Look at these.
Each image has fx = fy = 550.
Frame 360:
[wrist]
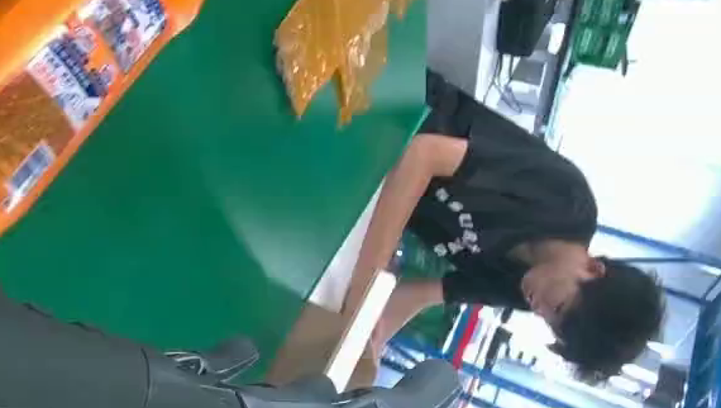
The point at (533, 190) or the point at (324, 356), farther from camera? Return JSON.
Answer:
{"value": "point at (533, 190)"}
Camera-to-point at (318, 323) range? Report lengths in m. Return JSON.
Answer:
{"value_m": 0.85}
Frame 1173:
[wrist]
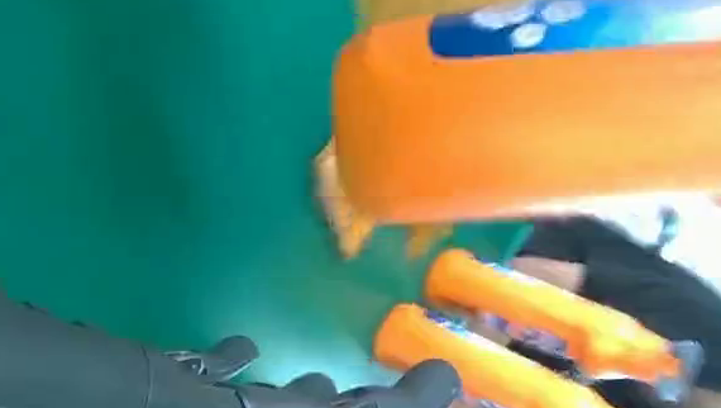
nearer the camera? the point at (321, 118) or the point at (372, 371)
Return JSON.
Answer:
{"value": "point at (321, 118)"}
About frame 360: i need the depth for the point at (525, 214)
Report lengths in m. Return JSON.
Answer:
{"value_m": 1.25}
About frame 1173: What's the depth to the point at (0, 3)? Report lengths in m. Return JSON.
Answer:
{"value_m": 0.24}
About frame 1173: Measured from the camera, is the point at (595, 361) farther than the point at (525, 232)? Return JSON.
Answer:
{"value": false}
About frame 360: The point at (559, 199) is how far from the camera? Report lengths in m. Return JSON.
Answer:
{"value_m": 1.23}
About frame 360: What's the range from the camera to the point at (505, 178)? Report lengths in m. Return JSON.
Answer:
{"value_m": 1.19}
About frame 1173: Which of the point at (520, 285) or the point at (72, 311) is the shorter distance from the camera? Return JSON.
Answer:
{"value": "point at (72, 311)"}
